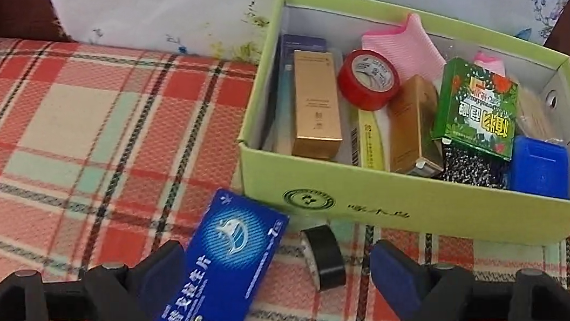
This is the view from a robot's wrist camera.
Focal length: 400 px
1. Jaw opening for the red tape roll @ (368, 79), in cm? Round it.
About 5 cm
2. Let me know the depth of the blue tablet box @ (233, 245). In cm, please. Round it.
About 27 cm
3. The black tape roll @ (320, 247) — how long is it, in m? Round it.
About 0.04 m
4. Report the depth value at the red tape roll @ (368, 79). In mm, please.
About 296 mm
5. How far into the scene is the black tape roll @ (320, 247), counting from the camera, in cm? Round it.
About 26 cm
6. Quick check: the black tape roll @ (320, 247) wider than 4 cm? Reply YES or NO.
NO
